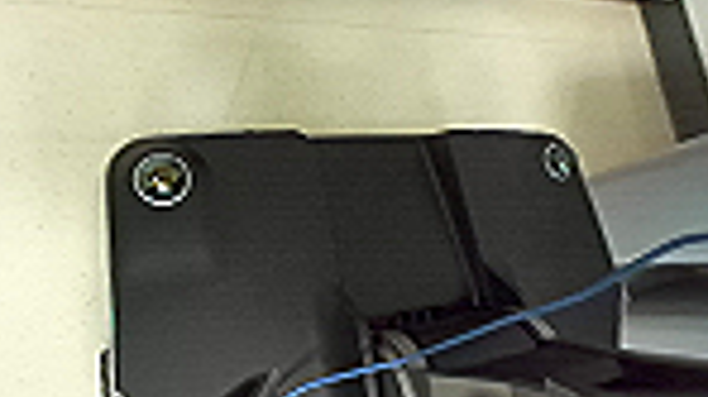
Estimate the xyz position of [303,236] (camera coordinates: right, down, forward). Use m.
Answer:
(-0.054, 0.042, 0.467)

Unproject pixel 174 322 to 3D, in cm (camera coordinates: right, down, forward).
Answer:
(-17.1, 11.9, 40.7)

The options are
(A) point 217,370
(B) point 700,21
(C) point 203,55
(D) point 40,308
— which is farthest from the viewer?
(B) point 700,21

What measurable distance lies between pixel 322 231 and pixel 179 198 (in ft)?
0.500

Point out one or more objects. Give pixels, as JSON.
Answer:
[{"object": "blue wire", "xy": [475, 332]}]

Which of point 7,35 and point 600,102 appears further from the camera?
point 600,102

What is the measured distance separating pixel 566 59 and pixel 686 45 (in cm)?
33.6

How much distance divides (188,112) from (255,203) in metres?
0.366

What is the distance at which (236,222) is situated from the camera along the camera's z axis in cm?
45.1

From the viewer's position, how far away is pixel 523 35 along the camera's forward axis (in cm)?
112.5

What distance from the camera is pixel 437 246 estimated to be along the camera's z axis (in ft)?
1.839

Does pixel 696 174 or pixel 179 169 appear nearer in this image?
pixel 179 169

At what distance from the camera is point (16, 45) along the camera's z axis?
2.181ft

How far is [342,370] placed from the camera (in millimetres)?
421

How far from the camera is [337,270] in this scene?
1.523 feet

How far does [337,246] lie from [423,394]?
19.7 cm

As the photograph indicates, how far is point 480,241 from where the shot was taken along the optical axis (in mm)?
549

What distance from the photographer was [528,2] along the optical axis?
1.159 m
